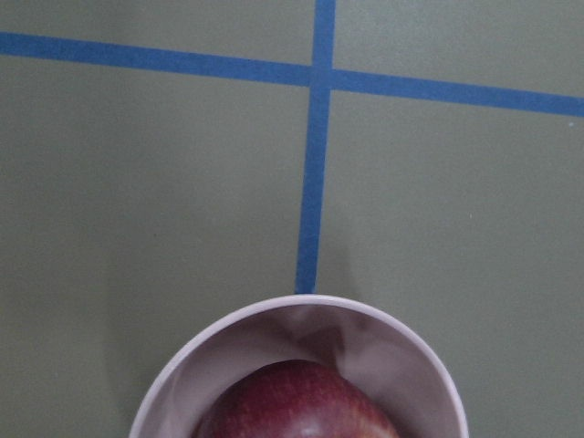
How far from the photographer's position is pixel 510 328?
0.691 feet

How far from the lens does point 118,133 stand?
0.616ft

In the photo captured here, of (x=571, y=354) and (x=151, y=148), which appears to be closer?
(x=151, y=148)

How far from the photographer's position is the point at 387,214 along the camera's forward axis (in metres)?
0.20

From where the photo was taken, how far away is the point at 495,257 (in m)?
0.21

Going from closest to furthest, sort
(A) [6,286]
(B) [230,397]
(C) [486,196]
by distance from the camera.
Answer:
1. (B) [230,397]
2. (A) [6,286]
3. (C) [486,196]

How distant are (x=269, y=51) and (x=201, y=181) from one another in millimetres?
68

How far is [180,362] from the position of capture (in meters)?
0.15

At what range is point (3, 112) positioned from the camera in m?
0.18

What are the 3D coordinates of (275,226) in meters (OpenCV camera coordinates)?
(-0.008, 0.003, 0.196)

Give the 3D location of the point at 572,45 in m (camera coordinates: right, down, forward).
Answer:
(0.142, -0.089, 0.213)

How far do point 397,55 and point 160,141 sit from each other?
0.389ft

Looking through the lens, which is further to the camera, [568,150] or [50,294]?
[568,150]

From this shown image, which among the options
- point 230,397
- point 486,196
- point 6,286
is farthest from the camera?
point 486,196

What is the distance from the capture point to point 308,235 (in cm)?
19.8

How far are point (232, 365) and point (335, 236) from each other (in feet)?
0.24

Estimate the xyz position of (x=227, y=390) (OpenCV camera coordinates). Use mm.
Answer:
(-24, 64, 161)

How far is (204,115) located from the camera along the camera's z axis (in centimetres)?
19.2

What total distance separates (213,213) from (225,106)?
4.9 centimetres

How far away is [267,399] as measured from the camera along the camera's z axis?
0.15 meters

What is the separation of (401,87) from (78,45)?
0.483ft

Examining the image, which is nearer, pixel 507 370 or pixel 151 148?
pixel 151 148

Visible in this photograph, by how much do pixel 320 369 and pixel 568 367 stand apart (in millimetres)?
143
